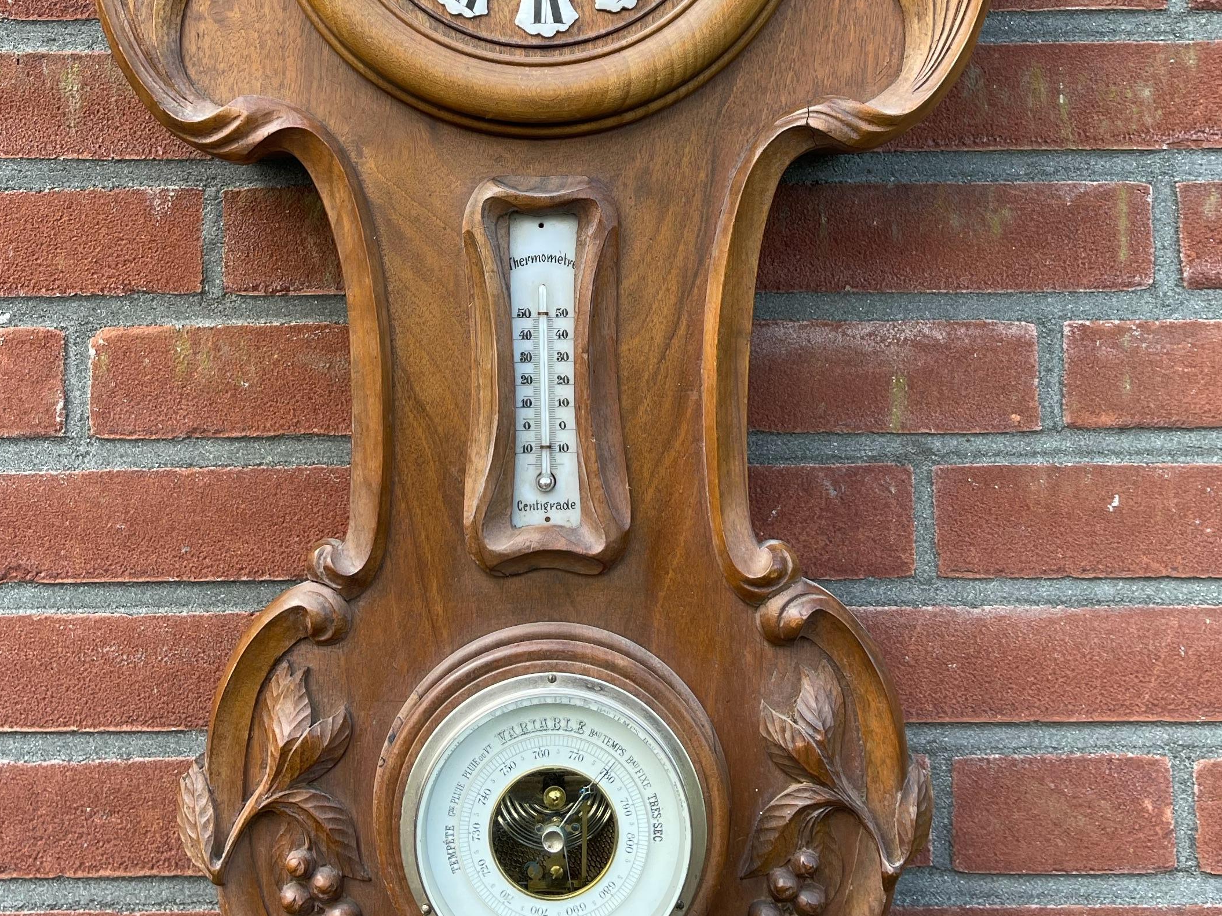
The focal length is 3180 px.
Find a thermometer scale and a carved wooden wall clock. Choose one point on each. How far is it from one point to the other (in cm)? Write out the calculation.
Thermometer scale: pixel (543, 370), depth ≈ 134.7 cm
Carved wooden wall clock: pixel (538, 134), depth ≈ 136.2 cm
Gap across the image ≈ 10.0 cm
Depth gap = 136.2 - 134.7 = 1.5 cm
Total distance = sqrt(gap across the image^2 + depth gap^2) = sqrt(10.0^2 + 1.5^2) = 10.1 cm
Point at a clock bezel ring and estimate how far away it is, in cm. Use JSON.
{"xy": [618, 52], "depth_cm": 135.7}
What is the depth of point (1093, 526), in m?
1.44
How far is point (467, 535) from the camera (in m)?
1.34
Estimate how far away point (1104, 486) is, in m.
1.45
